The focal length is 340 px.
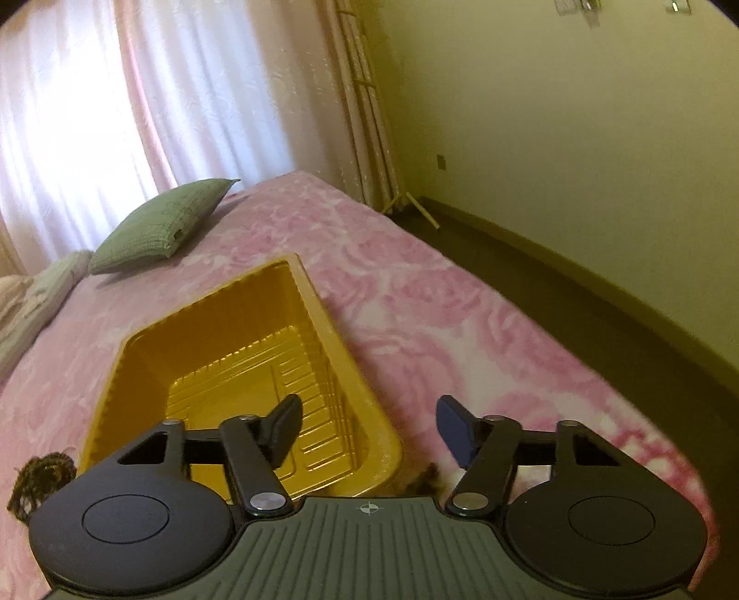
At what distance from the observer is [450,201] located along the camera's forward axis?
1.82 meters

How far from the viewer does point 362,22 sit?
4.393 ft

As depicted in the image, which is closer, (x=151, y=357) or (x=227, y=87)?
(x=151, y=357)

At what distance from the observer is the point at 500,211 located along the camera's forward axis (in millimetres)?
1439

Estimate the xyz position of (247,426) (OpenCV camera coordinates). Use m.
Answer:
(-0.033, 0.029, 0.087)

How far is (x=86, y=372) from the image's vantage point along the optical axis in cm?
39.8

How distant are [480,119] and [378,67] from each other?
0.77 metres

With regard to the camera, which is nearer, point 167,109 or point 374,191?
point 167,109

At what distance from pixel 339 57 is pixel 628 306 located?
5.716 ft

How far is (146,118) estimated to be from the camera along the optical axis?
124.1cm

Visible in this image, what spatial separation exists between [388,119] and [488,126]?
68.9 cm

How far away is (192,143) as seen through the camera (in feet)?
4.64

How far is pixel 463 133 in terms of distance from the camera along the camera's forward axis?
1.41m

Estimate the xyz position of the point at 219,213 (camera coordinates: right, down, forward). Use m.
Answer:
(-0.462, -0.325, 0.963)

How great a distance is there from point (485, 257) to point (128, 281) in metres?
1.38

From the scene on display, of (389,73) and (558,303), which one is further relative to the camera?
(389,73)

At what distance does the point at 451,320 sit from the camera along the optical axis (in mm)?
276

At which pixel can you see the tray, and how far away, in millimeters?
[222, 314], 305 millimeters
